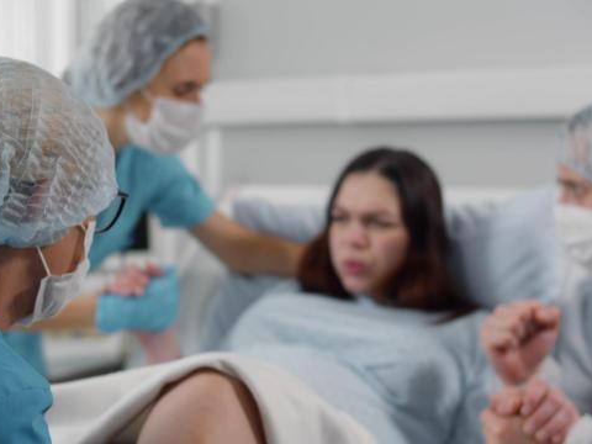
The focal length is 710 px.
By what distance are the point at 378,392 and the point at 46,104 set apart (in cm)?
91

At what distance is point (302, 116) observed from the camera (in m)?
2.09

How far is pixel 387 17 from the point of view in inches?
78.8

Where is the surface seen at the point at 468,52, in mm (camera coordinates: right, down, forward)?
(460, -454, 1916)

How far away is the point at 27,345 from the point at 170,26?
33.4 inches

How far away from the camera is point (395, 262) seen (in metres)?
1.62

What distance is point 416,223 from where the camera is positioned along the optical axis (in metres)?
1.64

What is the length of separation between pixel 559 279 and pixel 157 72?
971mm

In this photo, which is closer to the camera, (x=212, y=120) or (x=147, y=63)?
(x=147, y=63)

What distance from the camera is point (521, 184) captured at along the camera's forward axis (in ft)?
6.26

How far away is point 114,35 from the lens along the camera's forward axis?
4.82 ft

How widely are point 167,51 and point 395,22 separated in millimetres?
775

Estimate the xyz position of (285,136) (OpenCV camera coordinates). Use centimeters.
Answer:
(-3, -26, 217)

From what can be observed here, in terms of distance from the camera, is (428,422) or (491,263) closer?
(428,422)

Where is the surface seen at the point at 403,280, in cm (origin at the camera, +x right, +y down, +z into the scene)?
(25, 14, 165)

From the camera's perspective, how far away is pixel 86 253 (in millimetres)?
938

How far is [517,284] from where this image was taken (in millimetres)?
1622

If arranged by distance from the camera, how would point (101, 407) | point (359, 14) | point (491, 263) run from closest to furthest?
point (101, 407) < point (491, 263) < point (359, 14)

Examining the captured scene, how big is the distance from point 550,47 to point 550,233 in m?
0.54

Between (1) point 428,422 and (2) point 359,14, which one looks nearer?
(1) point 428,422

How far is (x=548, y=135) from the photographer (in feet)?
6.08

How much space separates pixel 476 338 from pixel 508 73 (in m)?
0.71

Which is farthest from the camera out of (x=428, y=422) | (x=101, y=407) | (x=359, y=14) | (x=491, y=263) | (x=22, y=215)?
(x=359, y=14)
